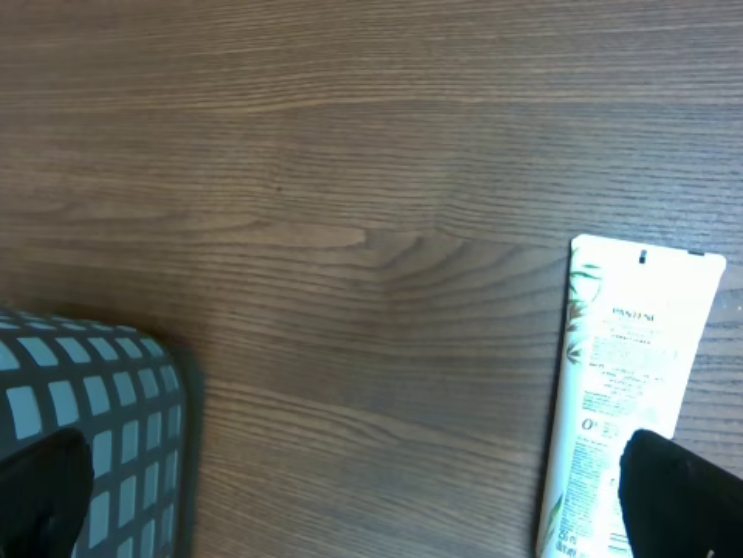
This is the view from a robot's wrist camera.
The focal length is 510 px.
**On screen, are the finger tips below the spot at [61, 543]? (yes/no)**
No

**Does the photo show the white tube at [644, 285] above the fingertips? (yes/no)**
Yes

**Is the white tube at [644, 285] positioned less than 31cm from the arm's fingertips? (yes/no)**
Yes

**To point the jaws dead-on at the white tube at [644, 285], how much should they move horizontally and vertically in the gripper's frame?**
Right by 16.5cm; down by 5.3cm

